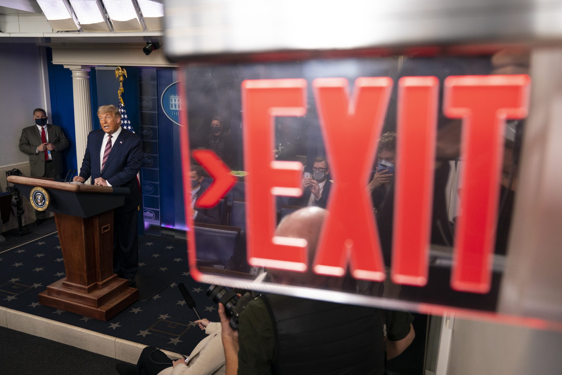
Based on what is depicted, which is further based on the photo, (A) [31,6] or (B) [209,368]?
(A) [31,6]

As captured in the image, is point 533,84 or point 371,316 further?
point 371,316

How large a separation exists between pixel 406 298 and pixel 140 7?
3.81 meters

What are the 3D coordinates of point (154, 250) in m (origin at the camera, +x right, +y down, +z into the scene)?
(-1.59, 0.79, 4.86)

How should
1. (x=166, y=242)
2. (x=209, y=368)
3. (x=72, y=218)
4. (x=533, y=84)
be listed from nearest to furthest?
1. (x=533, y=84)
2. (x=209, y=368)
3. (x=72, y=218)
4. (x=166, y=242)

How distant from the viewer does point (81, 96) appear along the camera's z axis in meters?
4.77

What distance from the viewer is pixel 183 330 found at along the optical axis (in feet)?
10.3

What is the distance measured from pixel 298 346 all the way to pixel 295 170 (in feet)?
2.16

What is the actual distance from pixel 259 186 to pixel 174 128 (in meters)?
4.59

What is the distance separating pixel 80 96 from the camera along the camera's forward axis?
4.77 meters

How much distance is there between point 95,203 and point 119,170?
591 millimetres

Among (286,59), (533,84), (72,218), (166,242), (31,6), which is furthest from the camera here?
(166,242)

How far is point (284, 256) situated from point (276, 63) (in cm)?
34

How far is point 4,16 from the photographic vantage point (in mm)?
4559

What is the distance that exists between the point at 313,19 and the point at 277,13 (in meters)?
0.06

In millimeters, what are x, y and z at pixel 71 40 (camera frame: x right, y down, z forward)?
(-2240, -1570, 4125)

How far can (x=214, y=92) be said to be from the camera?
2.20 feet

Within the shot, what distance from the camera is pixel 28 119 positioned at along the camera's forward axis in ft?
18.7

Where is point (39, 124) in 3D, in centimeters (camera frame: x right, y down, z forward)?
(-340, -89, 542)

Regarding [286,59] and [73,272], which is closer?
[286,59]

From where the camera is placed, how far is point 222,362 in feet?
5.70

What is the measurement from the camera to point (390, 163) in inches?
23.9

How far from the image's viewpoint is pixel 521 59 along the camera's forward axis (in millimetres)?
543
